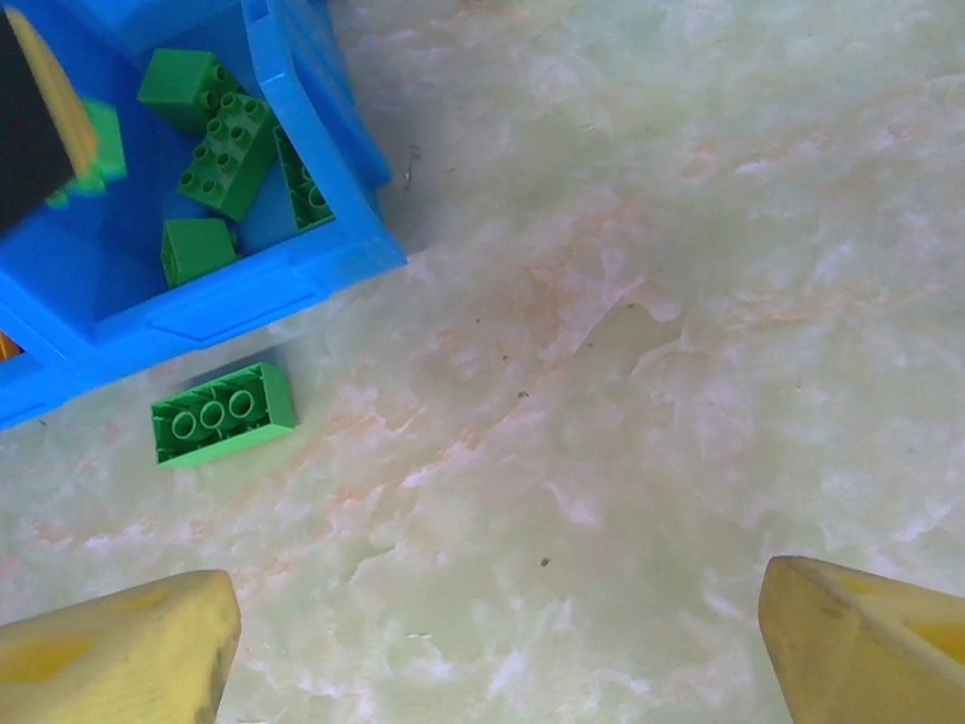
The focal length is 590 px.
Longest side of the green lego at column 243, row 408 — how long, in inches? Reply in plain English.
The maximum extent of the green lego at column 243, row 408 is roughly 2.7 inches.
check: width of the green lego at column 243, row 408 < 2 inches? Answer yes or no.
yes
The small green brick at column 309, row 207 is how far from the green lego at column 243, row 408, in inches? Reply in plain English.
The distance of the green lego at column 243, row 408 from the small green brick at column 309, row 207 is about 4.1 inches.
